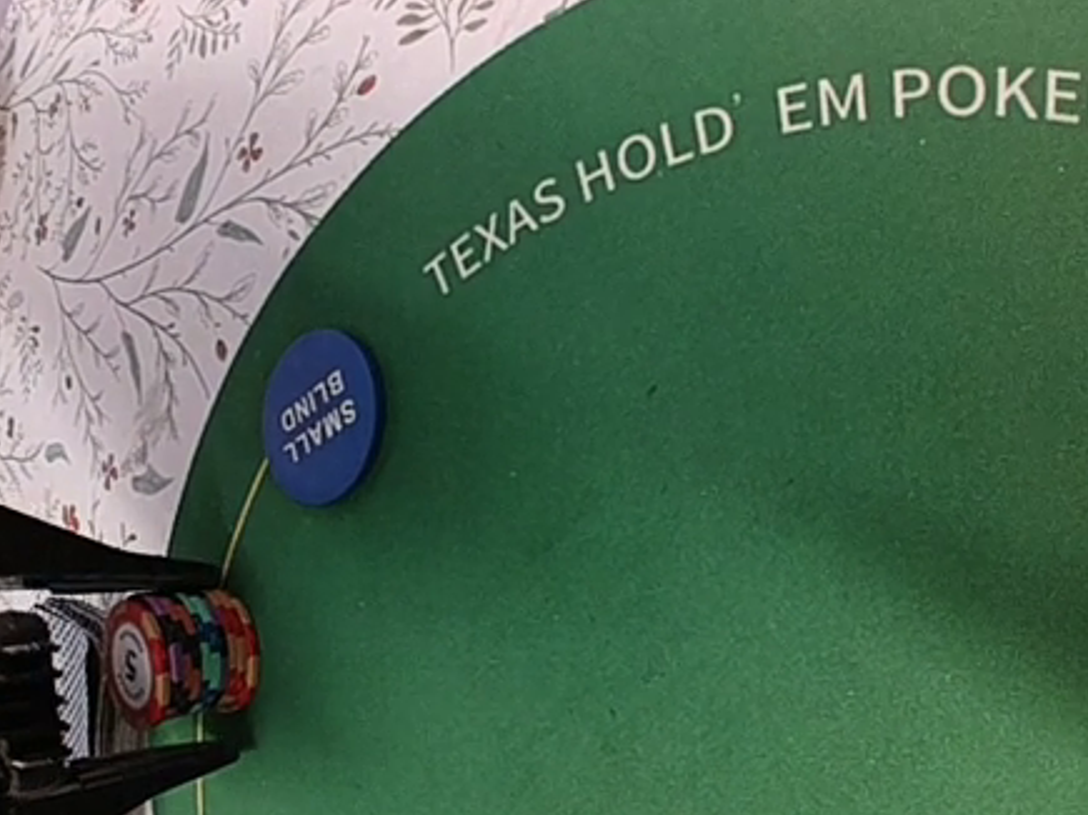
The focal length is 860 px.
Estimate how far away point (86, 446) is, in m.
0.331
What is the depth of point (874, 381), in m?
0.144
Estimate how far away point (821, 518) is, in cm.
15.0
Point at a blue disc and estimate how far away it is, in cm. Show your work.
Location: (323, 391)
Opposite edges: (322, 331), (322, 506)
Size in pixels = 506 - 331 = 175 px
True size ≈ 4.8 cm
Depth = focal length × true size / size in pixels = 860 × 4.8 / 175 = 23.6 cm
